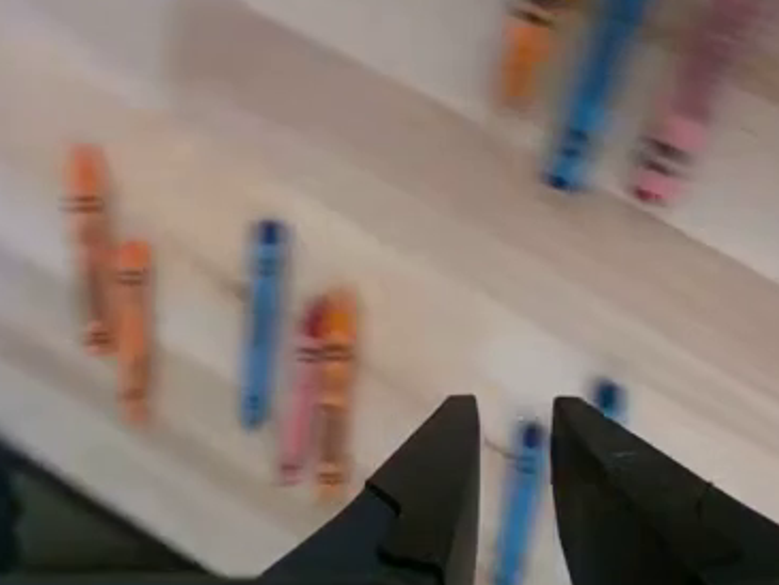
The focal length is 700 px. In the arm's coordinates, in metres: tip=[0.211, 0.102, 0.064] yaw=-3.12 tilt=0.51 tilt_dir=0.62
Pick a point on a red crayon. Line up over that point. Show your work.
Red crayon: pixel (673, 141)
Where the gripper would land: (637, 230)
Error right in the picture ~ 0.005 m
Error up in the picture ~ 0.023 m
Picture right, in the arm's axes = (cos(yaw), sin(yaw)) = (cos(-3.12), sin(-3.12)) = (-1.000, -0.022)
Picture up, in the arm's axes = (-sin(yaw), cos(yaw)) = (0.022, -1.000)
Move = error right * picture right + error up * picture up = 0.005 * (-1.000, -0.022) + 0.023 * (0.022, -1.000) = (-0.004, -0.023) m
New position = tip + move = (0.211, 0.102) + (-0.004, -0.023) = (0.207, 0.079) m
Length of the move = sqrt((-0.004)**2 + (-0.023)**2) = 0.023 m
Lined up before the move (within 0.02 m)? 0.023 >= 0.02, so no
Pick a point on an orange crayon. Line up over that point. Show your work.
Orange crayon: pixel (133, 331)
Where the gripper would land: (637, 230)
Error right in the picture ~ -0.173 m
Error up in the picture ~ -0.078 m
Picture right, in the arm's axes = (cos(yaw), sin(yaw)) = (cos(-3.12), sin(-3.12)) = (-1.000, -0.022)
Picture up, in the arm's axes = (-sin(yaw), cos(yaw)) = (0.022, -1.000)
Move = error right * picture right + error up * picture up = -0.173 * (-1.000, -0.022) + (-0.078) * (0.022, -1.000) = (0.171, 0.082) m
New position = tip + move = (0.211, 0.102) + (0.171, 0.082) = (0.382, 0.184) m
Length of the move = sqrt(0.171**2 + 0.082**2) = 0.190 m
Lined up before the move (within 0.02 m)? 0.190 >= 0.02, so no
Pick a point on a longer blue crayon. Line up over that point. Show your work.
Longer blue crayon: pixel (269, 233)
Where the gripper would land: (637, 230)
Error right in the picture ~ -0.104 m
Error up in the picture ~ -0.023 m
Picture right, in the arm's axes = (cos(yaw), sin(yaw)) = (cos(-3.12), sin(-3.12)) = (-1.000, -0.022)
Picture up, in the arm's axes = (-sin(yaw), cos(yaw)) = (0.022, -1.000)
Move = error right * picture right + error up * picture up = -0.104 * (-1.000, -0.022) + (-0.023) * (0.022, -1.000) = (0.103, 0.025) m
New position = tip + move = (0.211, 0.102) + (0.103, 0.025) = (0.314, 0.127) m
Length of the move = sqrt(0.103**2 + 0.025**2) = 0.106 m
Lined up before the move (within 0.02 m)? 0.106 >= 0.02, so no
